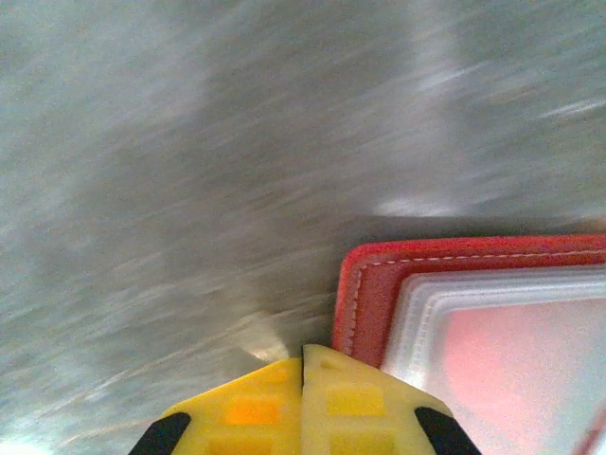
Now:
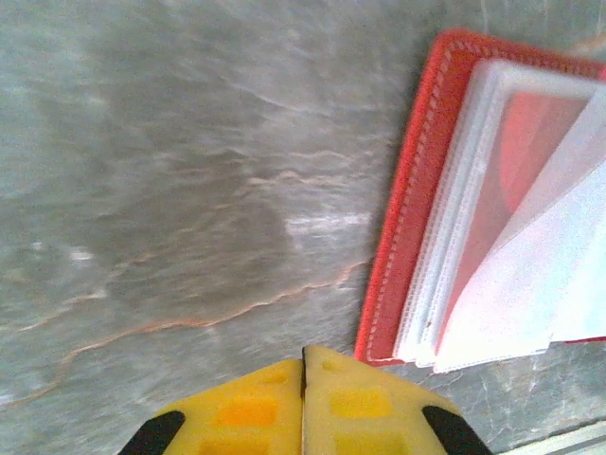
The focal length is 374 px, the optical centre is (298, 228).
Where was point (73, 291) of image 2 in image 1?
[71, 390]
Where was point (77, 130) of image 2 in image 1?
[66, 265]
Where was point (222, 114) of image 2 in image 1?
[216, 255]
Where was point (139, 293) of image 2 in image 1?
[134, 396]
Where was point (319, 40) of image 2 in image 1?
[335, 184]
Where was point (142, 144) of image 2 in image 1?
[132, 279]
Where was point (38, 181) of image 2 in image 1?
[32, 305]
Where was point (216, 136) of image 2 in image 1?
[210, 274]
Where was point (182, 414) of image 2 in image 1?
on the gripper
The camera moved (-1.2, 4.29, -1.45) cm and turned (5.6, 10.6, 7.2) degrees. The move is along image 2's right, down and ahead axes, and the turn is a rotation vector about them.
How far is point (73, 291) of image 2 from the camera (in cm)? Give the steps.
Same point in image 1: (71, 390)
Lens distortion: small
Corrected for the turn = (71, 390) rotated by (-5.6, -10.6, -7.2) degrees = (-24, 502)
Parallax in y = 502 - 291 = 211 px
Pixels from centre = 502 - 228 = 274 px
Depth = (focal length * move down - pixels from centre * move ahead) / parallax = (374 * 4.29 - 274 * (-1.45)) / 211 = (1604.46 - (-397.3)) / 211 = 2001.76 / 211 = 9.5 cm
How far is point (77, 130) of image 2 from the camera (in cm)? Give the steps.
Same point in image 1: (66, 265)
Lens distortion: small
Corrected for the turn = (66, 265) rotated by (-5.6, -10.6, -7.2) degrees = (-39, 350)
Parallax in y = 350 - 130 = 220 px
Pixels from centre = 350 - 228 = 122 px
Depth = (focal length * move down - pixels from centre * move ahead) / parallax = (374 * 4.29 - 122 * (-1.45)) / 220 = (1604.46 - (-176.9)) / 220 = 1781.36 / 220 = 8.1 cm
